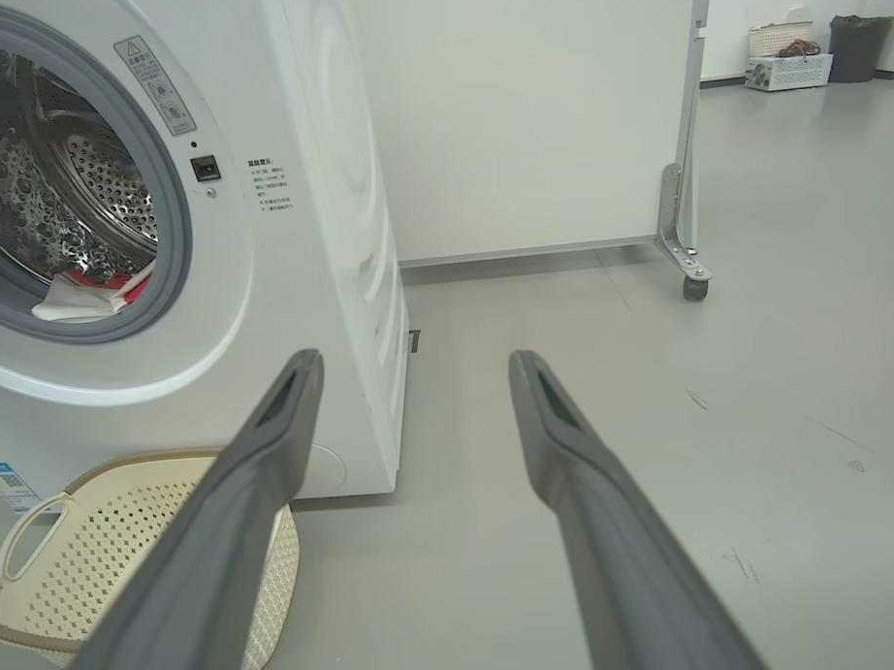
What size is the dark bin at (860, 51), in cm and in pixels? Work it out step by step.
Real span ~ 27.7 cm
Edge pixels: (860, 81), (861, 17)
Span in the image = sqrt((861 - 860)**2 + (81 - 17)**2) = 64 px
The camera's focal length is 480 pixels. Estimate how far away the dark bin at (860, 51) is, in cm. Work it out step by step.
Distance = focal length * real span / span in the image = 480 * 27.7 / 64 = 207.8 cm
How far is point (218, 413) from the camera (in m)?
0.583
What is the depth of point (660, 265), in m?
1.123
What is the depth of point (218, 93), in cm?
38.4
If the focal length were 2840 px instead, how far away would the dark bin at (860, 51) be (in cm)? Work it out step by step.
Distance = focal length * real span / span in the image = 2840 * 27.7 / 64 = 1229.2 cm
